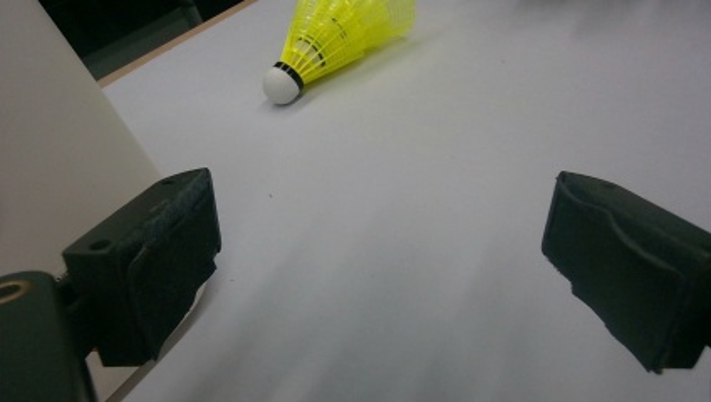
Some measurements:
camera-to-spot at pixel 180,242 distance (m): 0.079
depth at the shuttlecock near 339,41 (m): 0.274
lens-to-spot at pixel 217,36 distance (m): 0.429
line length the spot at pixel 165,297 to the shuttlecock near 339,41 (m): 0.245
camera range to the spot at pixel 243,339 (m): 0.149
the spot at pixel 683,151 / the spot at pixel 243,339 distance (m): 0.221
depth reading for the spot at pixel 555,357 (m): 0.122
